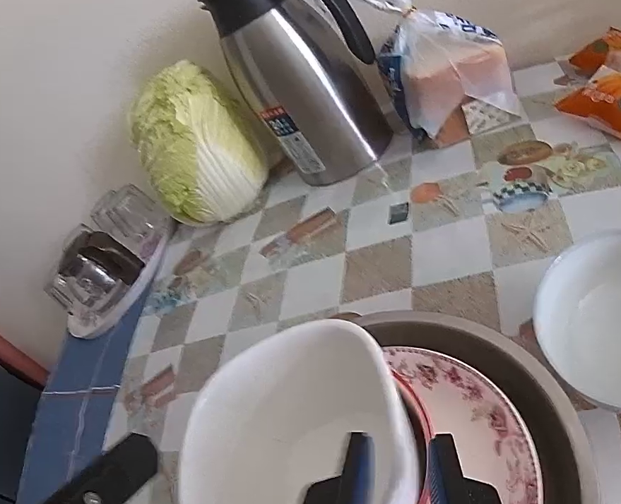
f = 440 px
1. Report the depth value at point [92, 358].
around 59 cm
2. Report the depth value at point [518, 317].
around 27 cm
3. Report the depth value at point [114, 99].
around 63 cm
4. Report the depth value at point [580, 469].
around 14 cm
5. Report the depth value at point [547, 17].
around 43 cm
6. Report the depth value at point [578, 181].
around 32 cm
